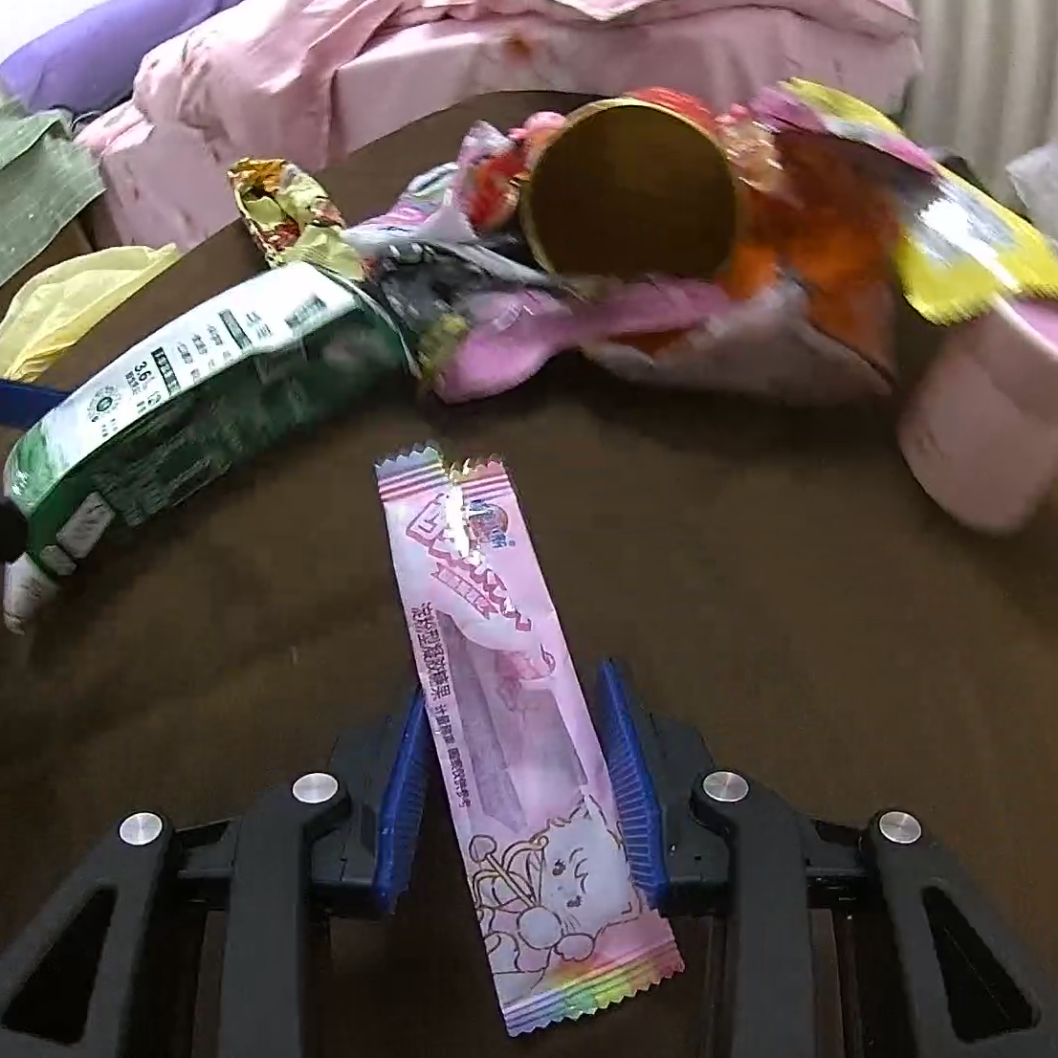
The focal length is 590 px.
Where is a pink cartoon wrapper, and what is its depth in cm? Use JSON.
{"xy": [571, 937], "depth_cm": 8.7}
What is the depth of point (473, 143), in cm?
24.1
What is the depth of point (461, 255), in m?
0.19
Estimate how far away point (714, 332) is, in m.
0.15
